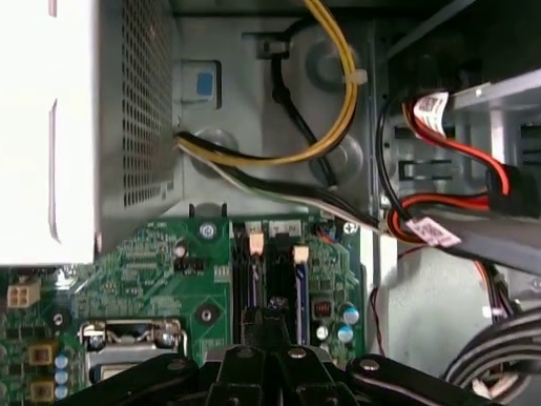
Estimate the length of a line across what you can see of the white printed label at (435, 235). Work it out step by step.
Physical span ≈ 1.6 cm
Edge pixels: (413, 219), (450, 245)
Apparent span = sqrt((450 - 413)^2 + (245 - 219)^2) = 45 px
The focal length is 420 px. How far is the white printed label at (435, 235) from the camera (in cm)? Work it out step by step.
Depth = focal length * physical span / apparent span = 420 * 1.6 / 45 = 14.9 cm
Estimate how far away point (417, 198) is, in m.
0.180
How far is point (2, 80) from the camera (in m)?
0.072
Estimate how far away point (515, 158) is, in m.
0.225
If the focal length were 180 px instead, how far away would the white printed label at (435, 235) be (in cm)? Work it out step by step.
Depth = focal length * physical span / apparent span = 180 * 1.6 / 45 = 6.4 cm
